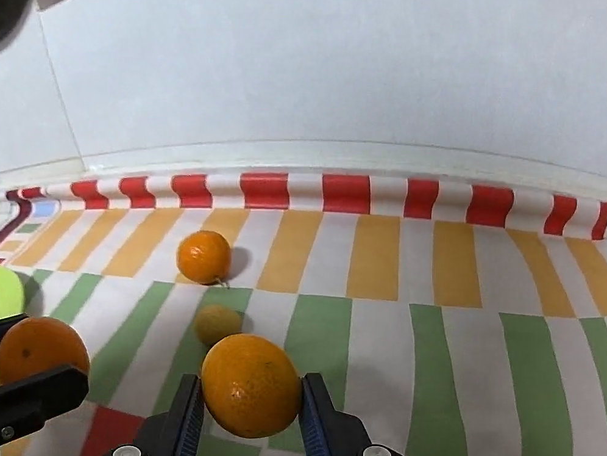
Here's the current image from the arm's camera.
**Is it false that the smaller orange seen at (33, 346) sits right of the photo's centre?**
yes

**To slide the smaller orange seen at (33, 346) to the nearest side edge of the photo, which way should it move, right or left?**
left

**Is it correct to say that the smaller orange seen at (33, 346) sits farther from the camera than the dull yellow-green fruit seen at (216, 321)?**
no

**If a lamp at the camera lit two equally pale objects, which would get more light, the dull yellow-green fruit seen at (216, 321) or the large orange seen at (250, 384)?**
the large orange

